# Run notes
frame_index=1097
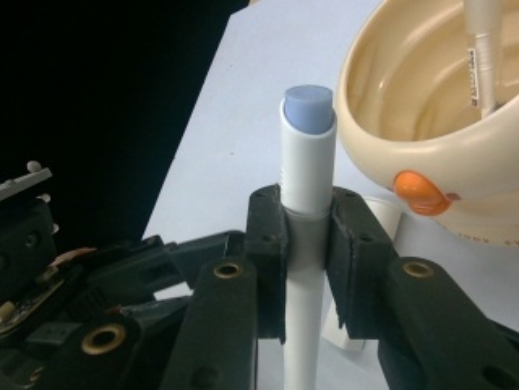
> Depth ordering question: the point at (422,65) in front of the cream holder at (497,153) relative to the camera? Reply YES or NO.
NO
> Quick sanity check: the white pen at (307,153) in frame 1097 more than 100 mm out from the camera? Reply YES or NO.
NO
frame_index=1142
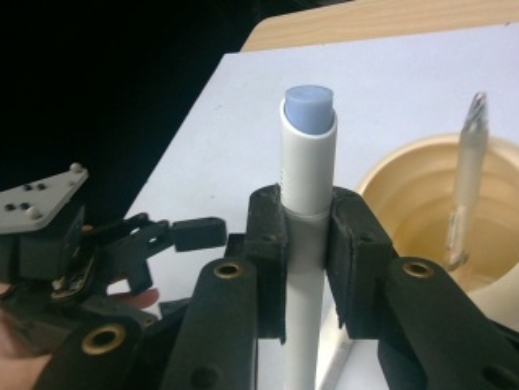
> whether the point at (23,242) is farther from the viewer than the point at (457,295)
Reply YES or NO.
YES
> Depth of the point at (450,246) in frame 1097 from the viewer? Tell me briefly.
Depth: 188 mm.
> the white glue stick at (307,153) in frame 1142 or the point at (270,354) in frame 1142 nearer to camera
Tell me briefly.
Closer: the white glue stick at (307,153) in frame 1142
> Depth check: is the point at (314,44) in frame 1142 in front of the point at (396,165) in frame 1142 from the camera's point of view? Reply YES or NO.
NO
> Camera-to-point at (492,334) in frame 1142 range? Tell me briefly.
53 mm or so.
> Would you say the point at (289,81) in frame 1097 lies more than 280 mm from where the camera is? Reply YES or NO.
YES
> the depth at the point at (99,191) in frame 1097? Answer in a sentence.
I'd say 905 mm.
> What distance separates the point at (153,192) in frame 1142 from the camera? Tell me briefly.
Maybe 507 mm.
